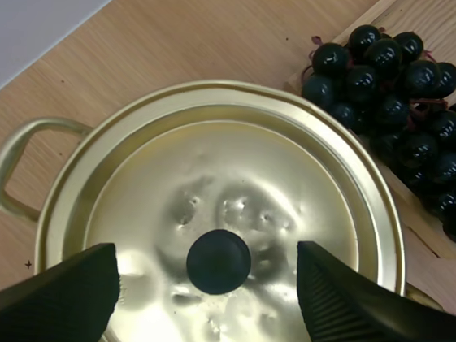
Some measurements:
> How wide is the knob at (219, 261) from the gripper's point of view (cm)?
About 2.8 cm
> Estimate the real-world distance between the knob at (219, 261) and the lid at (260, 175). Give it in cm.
About 4.5 cm
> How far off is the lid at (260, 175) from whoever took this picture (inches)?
About 6.0 in
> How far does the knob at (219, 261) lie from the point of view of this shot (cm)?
About 13.6 cm
